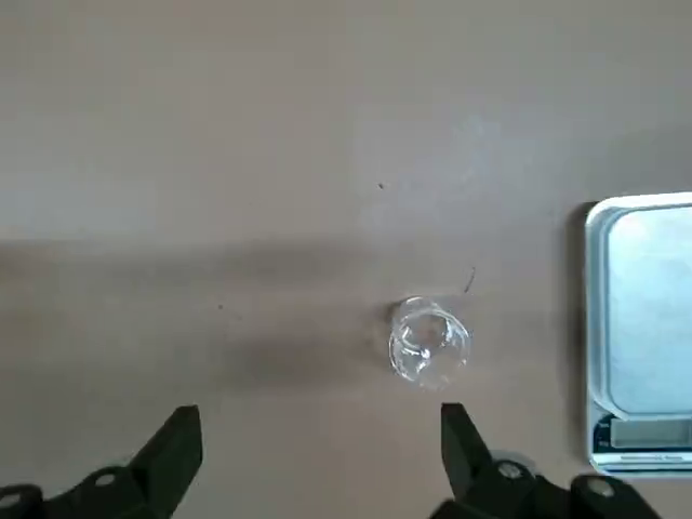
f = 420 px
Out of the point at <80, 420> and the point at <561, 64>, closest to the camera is the point at <561, 64>.
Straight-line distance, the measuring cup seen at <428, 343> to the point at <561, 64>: 22 cm.
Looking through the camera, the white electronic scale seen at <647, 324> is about 28 cm away.
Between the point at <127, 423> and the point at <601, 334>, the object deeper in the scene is the point at <127, 423>.
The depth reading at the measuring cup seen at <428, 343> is 32 cm.
